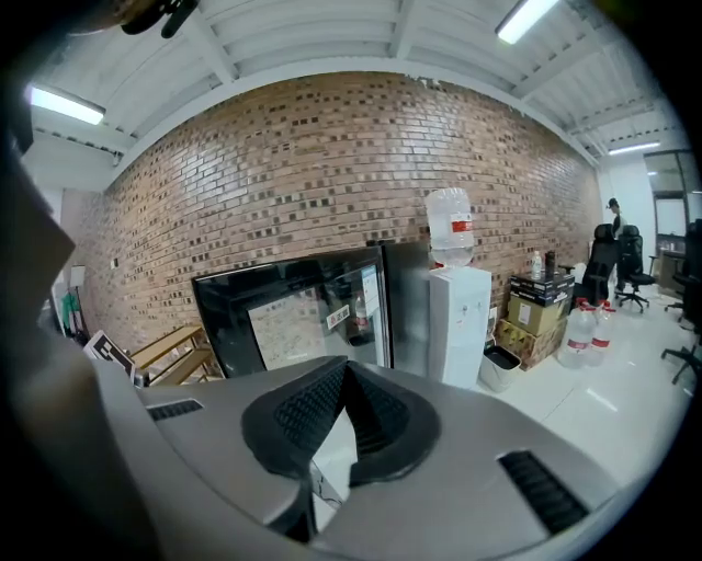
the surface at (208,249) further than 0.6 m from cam yes
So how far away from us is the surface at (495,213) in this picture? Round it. about 102 cm
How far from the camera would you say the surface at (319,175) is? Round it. about 93 cm
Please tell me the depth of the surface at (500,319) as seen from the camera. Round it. about 115 cm
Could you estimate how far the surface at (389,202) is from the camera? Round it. about 97 cm
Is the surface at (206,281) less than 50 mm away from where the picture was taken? no
